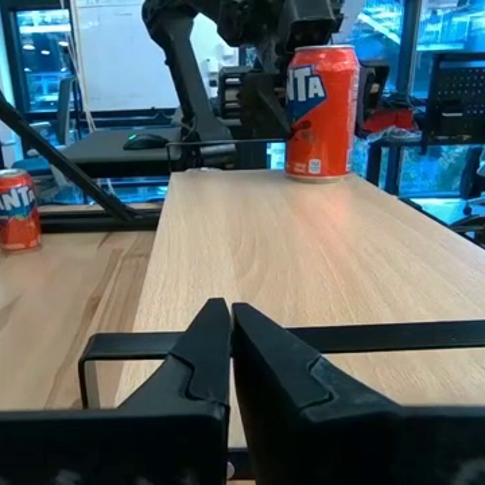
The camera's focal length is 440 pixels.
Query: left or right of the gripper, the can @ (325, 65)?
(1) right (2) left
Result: 1
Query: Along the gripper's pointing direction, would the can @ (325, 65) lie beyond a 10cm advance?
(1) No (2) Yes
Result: 2
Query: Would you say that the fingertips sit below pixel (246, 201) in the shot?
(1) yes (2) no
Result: 1
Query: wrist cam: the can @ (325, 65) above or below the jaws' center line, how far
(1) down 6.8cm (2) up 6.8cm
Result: 2
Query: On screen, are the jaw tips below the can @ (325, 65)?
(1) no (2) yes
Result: 2
